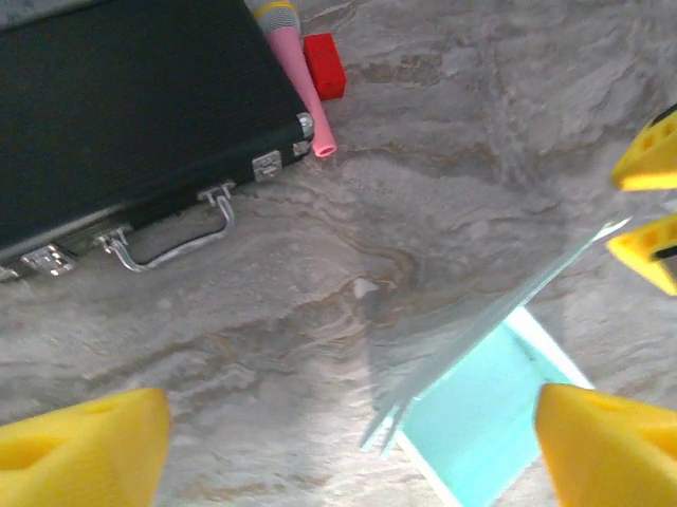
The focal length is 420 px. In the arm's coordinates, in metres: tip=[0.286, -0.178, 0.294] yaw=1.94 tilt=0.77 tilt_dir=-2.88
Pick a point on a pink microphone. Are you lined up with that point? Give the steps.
Pink microphone: at (276, 16)
Where the gripper would land if lowered vertically: (316, 395)
Gap right in the image: about -0.051 m
Gap up in the image: about 0.360 m
Image right, in the arm's axes = (cos(yaw), sin(yaw)) = (cos(1.94), sin(1.94)) = (-0.361, 0.933)
Image up, in the arm's axes = (-sin(yaw), cos(yaw)) = (-0.933, -0.361)
Move = gap right * image right + gap up * image up = -0.051 * (-0.361, 0.933) + 0.360 * (-0.933, -0.361) = (-0.317, -0.178) m
Target = tip + move = (0.286, -0.178) + (-0.317, -0.178) = (-0.031, -0.356) m
Distance to move = sqrt((-0.317)^2 + (-0.178)^2) = 0.364 m
Lined up (within 0.02 m)? 0.364 >= 0.02, so no
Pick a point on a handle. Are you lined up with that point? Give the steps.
Handle: at (113, 242)
Where the gripper would land if lowered vertically: (316, 395)
Gap right in the image: about -0.175 m
Gap up in the image: about 0.122 m
Image right, in the arm's axes = (cos(yaw), sin(yaw)) = (cos(1.94), sin(1.94)) = (-0.361, 0.933)
Image up, in the arm's axes = (-sin(yaw), cos(yaw)) = (-0.933, -0.361)
Move = gap right * image right + gap up * image up = -0.175 * (-0.361, 0.933) + 0.122 * (-0.933, -0.361) = (-0.051, -0.207) m
Target = tip + move = (0.286, -0.178) + (-0.051, -0.207) = (0.235, -0.385) m
Distance to move = sqrt((-0.051)^2 + (-0.207)^2) = 0.213 m
Lined up (within 0.02 m)? 0.213 >= 0.02, so no
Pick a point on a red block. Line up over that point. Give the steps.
Red block: at (323, 58)
Where the gripper would land if lowered vertically: (316, 395)
Gap right in the image: about -0.003 m
Gap up in the image: about 0.326 m
Image right, in the arm's axes = (cos(yaw), sin(yaw)) = (cos(1.94), sin(1.94)) = (-0.361, 0.933)
Image up, in the arm's axes = (-sin(yaw), cos(yaw)) = (-0.933, -0.361)
Move = gap right * image right + gap up * image up = -0.003 * (-0.361, 0.933) + 0.326 * (-0.933, -0.361) = (-0.303, -0.120) m
Target = tip + move = (0.286, -0.178) + (-0.303, -0.120) = (-0.017, -0.298) m
Distance to move = sqrt((-0.303)^2 + (-0.120)^2) = 0.326 m
Already lined up (within 0.02 m)? 0.326 >= 0.02, so no
